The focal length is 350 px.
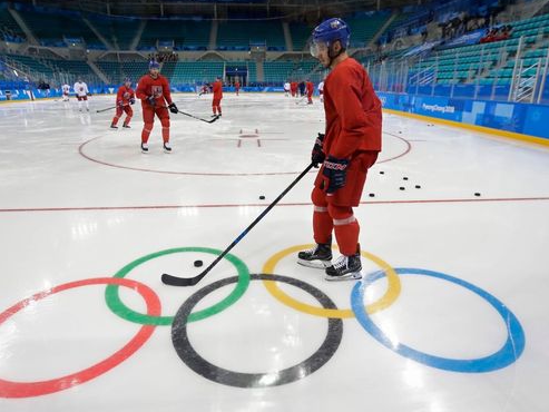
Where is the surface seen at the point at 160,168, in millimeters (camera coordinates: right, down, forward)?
(-1888, -625, 5742)

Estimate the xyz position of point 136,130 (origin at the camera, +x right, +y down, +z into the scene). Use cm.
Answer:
(-412, -225, 1026)

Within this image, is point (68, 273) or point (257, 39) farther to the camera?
point (257, 39)

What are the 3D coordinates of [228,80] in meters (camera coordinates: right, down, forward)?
(-5.65, -15.51, 42.37)

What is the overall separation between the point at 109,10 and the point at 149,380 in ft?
162

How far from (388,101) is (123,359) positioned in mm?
17990

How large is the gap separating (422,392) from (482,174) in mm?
4982

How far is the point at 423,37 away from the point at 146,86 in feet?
97.2

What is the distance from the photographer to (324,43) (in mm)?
2322

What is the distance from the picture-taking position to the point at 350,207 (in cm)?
249

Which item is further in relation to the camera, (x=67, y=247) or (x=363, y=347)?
(x=67, y=247)

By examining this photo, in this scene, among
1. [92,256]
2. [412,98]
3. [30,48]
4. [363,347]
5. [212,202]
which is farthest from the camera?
[30,48]

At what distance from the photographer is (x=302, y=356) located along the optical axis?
183 cm

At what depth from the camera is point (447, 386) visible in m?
1.66

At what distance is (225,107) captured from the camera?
19714mm

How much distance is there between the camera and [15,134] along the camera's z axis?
9.37 m

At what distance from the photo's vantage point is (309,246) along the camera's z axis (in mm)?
3128

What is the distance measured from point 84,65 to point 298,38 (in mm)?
24985

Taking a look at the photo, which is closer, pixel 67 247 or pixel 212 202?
pixel 67 247

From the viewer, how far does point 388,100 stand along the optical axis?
57.2ft

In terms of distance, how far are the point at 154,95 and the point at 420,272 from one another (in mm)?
6179

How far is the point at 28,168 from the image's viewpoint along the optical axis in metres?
5.70

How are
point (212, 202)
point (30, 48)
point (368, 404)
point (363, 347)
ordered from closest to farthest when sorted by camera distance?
point (368, 404) → point (363, 347) → point (212, 202) → point (30, 48)
